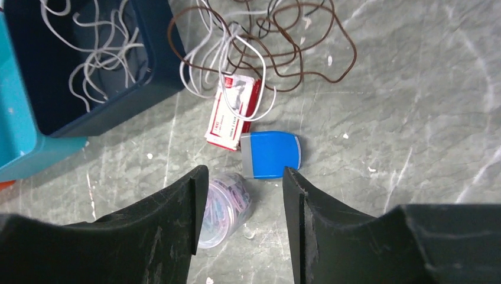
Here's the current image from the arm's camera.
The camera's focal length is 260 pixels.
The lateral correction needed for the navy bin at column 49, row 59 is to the left.
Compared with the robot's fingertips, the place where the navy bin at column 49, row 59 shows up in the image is higher.
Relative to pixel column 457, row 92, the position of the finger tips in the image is lower.
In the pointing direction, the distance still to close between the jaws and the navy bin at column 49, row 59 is 20.6 centimeters.
